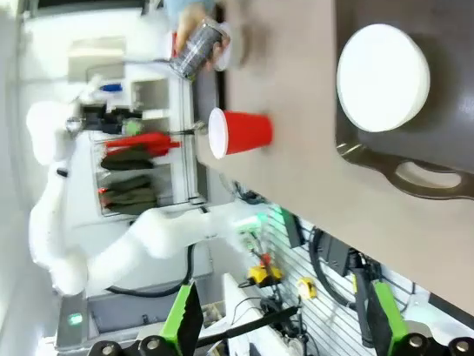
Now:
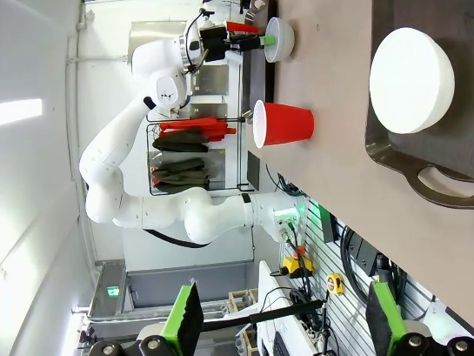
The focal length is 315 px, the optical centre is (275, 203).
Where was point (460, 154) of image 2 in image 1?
[437, 147]
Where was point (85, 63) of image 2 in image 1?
[26, 86]
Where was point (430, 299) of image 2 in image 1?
[410, 292]
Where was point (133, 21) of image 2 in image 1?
[73, 39]
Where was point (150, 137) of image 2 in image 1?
[97, 157]
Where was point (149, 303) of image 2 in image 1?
[113, 327]
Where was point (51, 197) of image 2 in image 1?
[3, 229]
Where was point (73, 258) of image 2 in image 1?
[32, 291]
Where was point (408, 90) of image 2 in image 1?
[383, 87]
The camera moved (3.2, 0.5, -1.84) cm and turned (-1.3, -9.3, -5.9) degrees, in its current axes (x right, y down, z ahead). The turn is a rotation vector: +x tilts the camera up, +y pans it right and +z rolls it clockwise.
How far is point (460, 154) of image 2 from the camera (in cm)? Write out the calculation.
Same point in image 1: (437, 147)
Lens distortion: too large to triangulate
Estimated depth ≈ 28.9 cm
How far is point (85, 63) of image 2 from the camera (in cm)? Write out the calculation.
Same point in image 1: (26, 86)
Lens distortion: too large to triangulate
Estimated depth ≈ 336.2 cm
